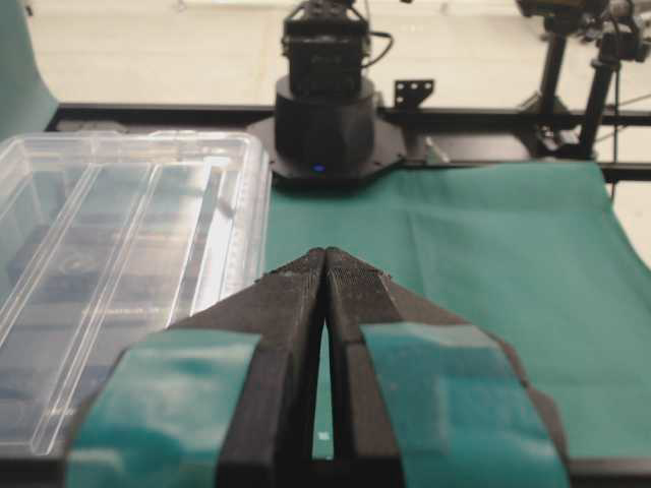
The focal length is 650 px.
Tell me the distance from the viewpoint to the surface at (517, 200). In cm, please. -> Somewhere near 74.8 cm.
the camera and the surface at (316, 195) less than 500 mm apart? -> no
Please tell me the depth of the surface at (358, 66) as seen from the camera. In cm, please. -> Approximately 70.9 cm.
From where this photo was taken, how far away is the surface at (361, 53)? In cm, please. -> Approximately 69.7 cm.
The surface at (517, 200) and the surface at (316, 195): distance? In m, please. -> Just about 0.232 m.
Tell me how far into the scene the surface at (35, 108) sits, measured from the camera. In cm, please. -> Somewhere near 80.4 cm.
